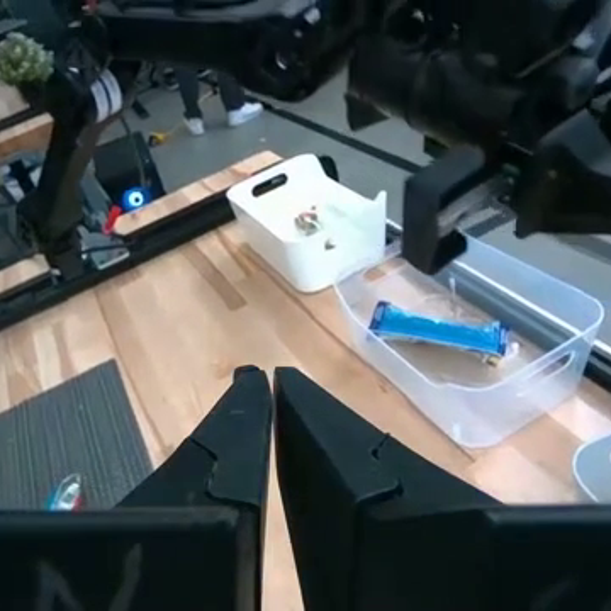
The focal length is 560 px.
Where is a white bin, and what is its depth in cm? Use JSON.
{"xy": [481, 399], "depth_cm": 39.9}
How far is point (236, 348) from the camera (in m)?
0.619
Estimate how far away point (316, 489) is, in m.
0.076
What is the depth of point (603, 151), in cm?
23.0
